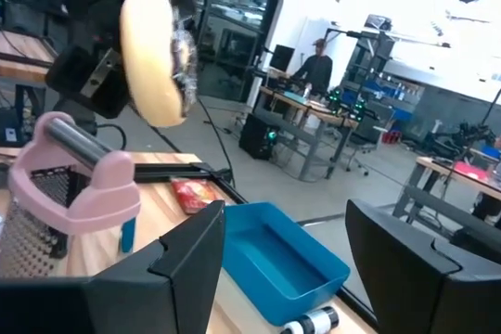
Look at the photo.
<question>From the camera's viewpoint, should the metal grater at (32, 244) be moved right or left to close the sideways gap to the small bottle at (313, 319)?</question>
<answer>right</answer>
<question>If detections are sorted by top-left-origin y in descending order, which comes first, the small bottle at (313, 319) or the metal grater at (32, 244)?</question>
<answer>the small bottle</answer>
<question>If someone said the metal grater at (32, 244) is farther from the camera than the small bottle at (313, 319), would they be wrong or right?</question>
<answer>wrong</answer>
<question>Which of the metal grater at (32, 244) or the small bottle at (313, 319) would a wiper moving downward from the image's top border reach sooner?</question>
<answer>the metal grater</answer>
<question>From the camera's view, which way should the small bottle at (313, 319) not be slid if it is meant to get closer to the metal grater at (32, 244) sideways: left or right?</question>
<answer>right</answer>
